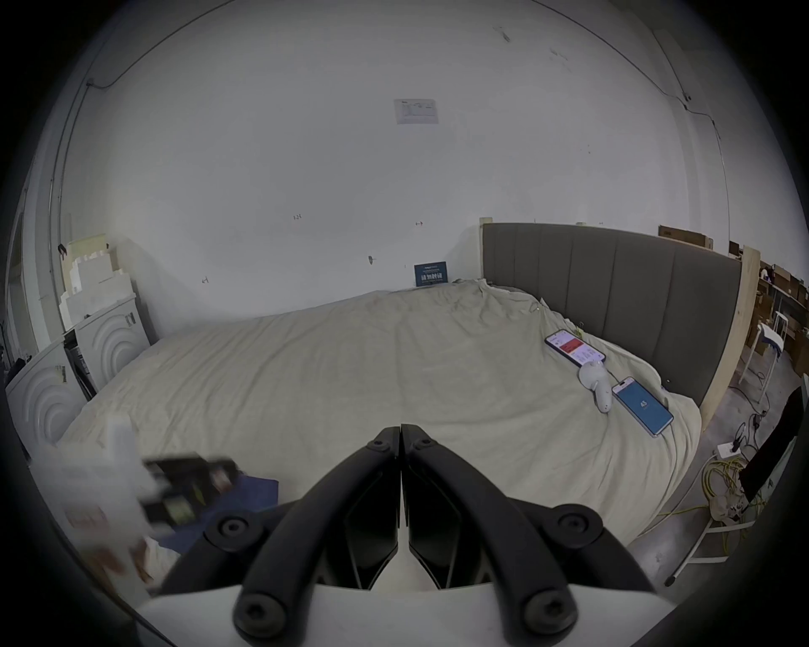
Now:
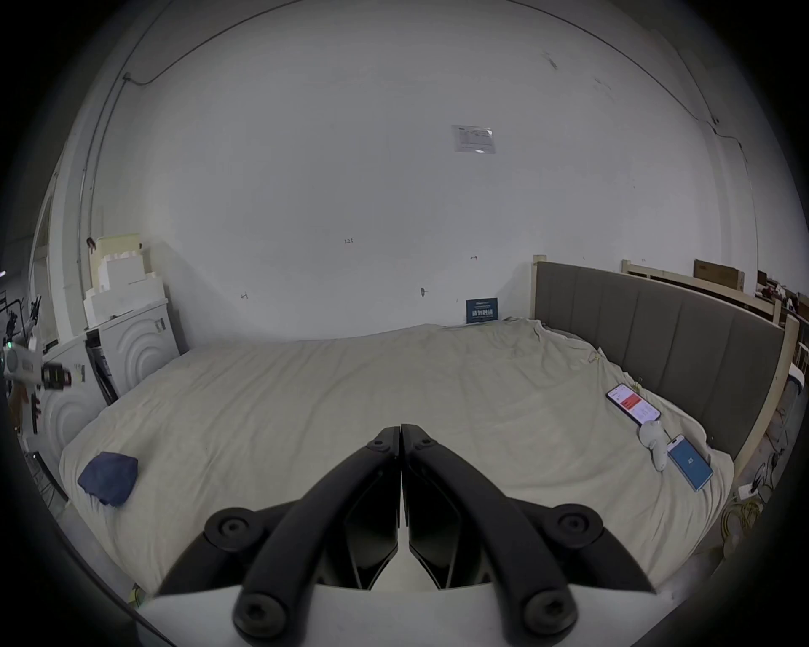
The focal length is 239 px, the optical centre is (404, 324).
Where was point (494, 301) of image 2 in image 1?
[443, 264]
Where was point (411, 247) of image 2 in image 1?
[356, 218]
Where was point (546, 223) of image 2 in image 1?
[492, 187]
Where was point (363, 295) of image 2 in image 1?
[314, 268]
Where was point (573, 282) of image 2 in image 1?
[513, 238]
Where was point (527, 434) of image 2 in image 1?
[454, 376]
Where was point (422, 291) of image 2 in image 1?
[370, 259]
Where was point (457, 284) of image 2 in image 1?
[404, 250]
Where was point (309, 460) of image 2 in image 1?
[251, 410]
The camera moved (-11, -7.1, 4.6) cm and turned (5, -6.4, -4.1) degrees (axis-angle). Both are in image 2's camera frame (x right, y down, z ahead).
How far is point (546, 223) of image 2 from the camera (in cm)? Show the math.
Same point in image 1: (492, 187)
Lens distortion: too large to triangulate
Estimated depth ≈ 108.9 cm
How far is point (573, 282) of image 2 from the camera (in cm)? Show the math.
Same point in image 1: (513, 238)
Lens distortion: too large to triangulate
Estimated depth ≈ 77.8 cm
